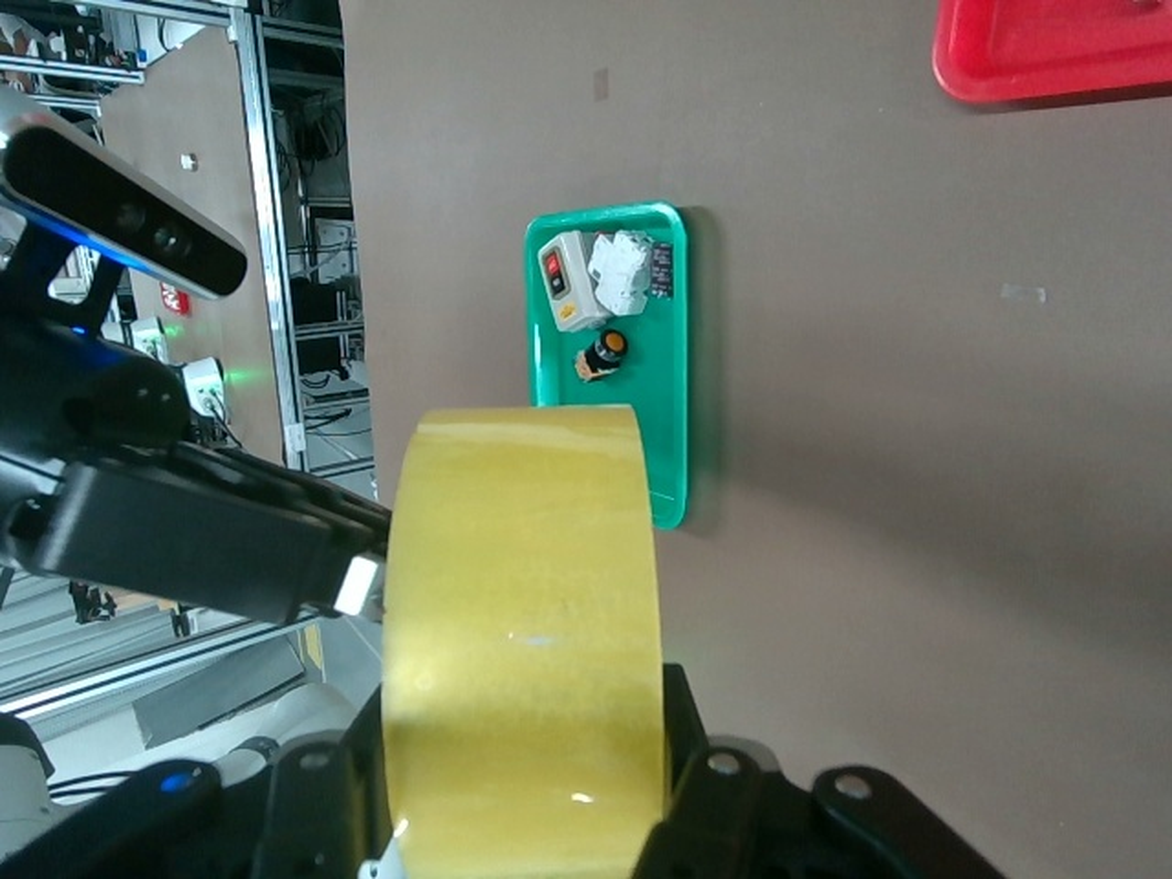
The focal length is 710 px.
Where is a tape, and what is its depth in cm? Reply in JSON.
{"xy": [522, 685], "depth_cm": 11.3}
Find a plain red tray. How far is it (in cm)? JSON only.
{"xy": [1002, 50], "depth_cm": 44.6}
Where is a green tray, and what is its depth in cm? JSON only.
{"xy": [649, 383], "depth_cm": 75.5}
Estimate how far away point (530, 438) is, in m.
0.138
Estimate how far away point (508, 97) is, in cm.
87.3
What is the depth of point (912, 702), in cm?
59.4
